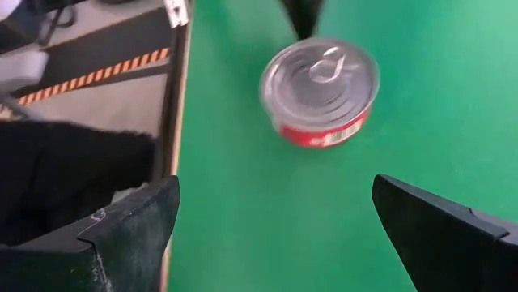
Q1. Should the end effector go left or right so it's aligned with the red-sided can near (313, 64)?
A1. right

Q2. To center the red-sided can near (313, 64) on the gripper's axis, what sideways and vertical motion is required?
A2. 3.0 centimetres to the right, 4.4 centimetres up

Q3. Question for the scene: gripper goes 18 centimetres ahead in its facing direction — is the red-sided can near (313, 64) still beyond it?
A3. no

